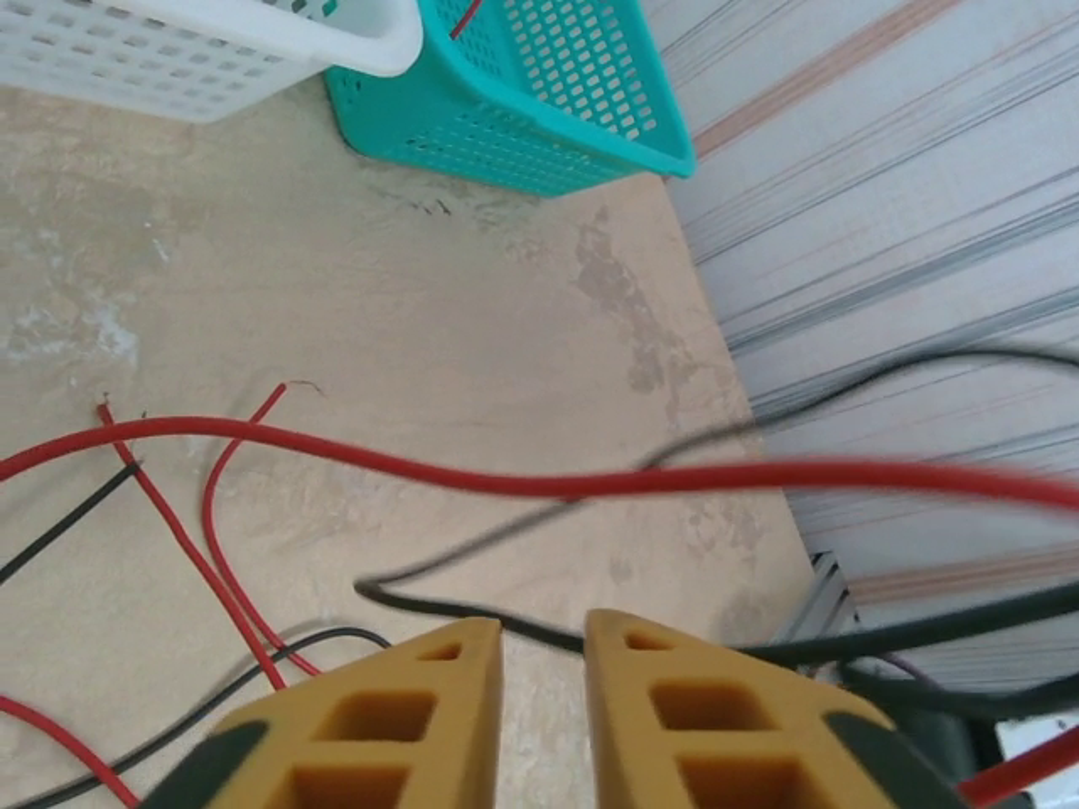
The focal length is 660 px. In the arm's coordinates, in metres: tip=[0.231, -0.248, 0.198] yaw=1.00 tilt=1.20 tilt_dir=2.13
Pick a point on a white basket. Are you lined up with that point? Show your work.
White basket: at (189, 59)
Spot straight below the gripper: (96, 720)
Offset right in the picture ~ -0.058 m (measured parallel to the ground, though from here the point appears right of the landing spot)
Offset up in the picture ~ 0.199 m
Picture right, in the arm's axes = (cos(yaw), sin(yaw)) = (cos(1.00), sin(1.00)) = (0.540, 0.841)
Picture up, in the arm's axes = (-sin(yaw), cos(yaw)) = (-0.841, 0.540)
Move = offset right * picture right + offset up * picture up = -0.058 * (0.540, 0.841) + 0.199 * (-0.841, 0.540) = (-0.199, 0.059) m
Goal = tip + move = (0.231, -0.248) + (-0.199, 0.059) = (0.032, -0.189) m
Length of the move = sqrt((-0.199)**2 + 0.059**2) = 0.208 m
Lined up (within 0.02 m)? 0.208 >= 0.02, so no
